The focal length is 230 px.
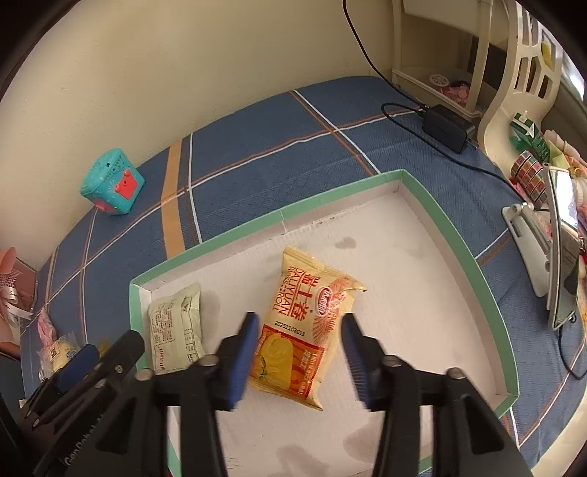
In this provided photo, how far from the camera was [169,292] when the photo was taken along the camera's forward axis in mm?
197

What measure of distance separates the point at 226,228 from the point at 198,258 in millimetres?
43

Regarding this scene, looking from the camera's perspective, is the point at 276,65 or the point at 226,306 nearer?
the point at 226,306

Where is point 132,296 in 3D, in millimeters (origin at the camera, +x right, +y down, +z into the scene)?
(-160, 37, 174)

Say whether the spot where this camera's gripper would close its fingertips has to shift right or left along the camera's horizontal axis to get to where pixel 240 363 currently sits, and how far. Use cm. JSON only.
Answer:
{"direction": "left", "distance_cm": 2.3}

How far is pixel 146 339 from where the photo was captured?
6.59 inches

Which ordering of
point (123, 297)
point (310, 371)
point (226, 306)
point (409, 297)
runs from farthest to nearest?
point (123, 297) → point (226, 306) → point (409, 297) → point (310, 371)

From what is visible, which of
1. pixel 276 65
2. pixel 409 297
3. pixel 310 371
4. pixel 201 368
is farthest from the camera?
pixel 276 65

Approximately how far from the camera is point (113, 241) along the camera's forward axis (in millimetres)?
248

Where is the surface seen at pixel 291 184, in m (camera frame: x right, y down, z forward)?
(-0.007, -0.076, 0.223)

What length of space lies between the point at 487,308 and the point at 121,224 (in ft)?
1.445

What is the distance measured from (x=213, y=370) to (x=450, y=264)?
7.39 inches

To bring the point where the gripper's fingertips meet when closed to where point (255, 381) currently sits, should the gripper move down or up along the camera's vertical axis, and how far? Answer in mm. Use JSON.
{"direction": "down", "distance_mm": 46}

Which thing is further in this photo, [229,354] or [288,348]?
[288,348]

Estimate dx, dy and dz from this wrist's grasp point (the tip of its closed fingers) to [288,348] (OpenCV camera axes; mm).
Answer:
(-6, 18, 2)

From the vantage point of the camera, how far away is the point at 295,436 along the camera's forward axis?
132mm

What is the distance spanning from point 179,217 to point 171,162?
5.22 inches

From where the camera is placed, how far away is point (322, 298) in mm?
136

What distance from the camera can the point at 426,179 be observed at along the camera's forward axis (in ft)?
0.674

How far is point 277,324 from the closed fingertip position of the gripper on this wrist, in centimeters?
1.8

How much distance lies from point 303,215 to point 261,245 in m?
0.046

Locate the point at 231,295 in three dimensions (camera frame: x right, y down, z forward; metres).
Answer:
(-0.057, 0.032, 0.187)

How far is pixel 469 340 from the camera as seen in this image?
5.35 inches

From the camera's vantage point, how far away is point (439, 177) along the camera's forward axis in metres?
0.205

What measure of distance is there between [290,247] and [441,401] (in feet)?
0.498

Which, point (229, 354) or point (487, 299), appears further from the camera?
point (487, 299)

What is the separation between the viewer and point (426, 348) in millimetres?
143
